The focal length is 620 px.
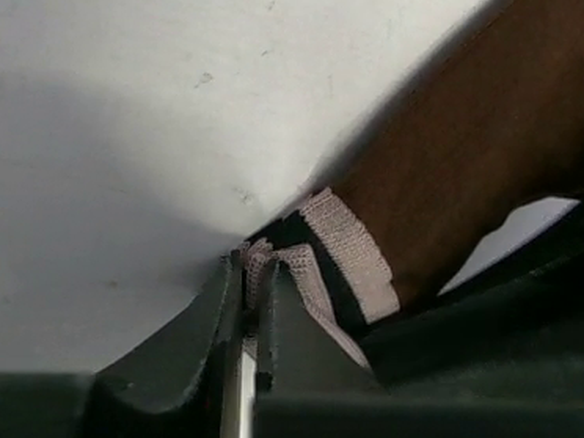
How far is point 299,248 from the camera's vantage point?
156mm

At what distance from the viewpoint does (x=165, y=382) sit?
7.6 centimetres

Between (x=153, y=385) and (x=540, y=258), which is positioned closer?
(x=153, y=385)

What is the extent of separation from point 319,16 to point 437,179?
0.067 m

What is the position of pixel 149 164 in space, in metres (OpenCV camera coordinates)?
(-0.028, -0.011, 0.122)

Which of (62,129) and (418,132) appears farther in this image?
(418,132)

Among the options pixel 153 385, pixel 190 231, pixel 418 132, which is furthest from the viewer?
pixel 418 132

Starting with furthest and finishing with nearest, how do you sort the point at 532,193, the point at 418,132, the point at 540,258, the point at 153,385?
the point at 532,193 → the point at 540,258 → the point at 418,132 → the point at 153,385

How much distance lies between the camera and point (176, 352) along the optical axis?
88 mm

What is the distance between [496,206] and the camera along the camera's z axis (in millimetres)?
204

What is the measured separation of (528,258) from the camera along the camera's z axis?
0.191 m

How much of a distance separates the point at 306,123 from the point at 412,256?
61 mm

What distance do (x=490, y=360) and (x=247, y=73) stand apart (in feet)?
0.339

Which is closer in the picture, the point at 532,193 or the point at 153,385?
the point at 153,385

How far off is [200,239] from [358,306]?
0.059 metres

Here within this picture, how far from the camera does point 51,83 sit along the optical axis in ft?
0.334

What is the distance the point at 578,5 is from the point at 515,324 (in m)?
0.096

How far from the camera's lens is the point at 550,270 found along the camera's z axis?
0.184 m

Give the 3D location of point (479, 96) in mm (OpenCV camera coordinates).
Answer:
(53, -35, 174)

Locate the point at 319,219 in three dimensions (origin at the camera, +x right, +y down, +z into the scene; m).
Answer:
(0.007, 0.000, 0.158)

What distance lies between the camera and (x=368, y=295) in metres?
0.179

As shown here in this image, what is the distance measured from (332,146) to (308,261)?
0.030 meters

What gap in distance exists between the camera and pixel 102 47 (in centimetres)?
10.4
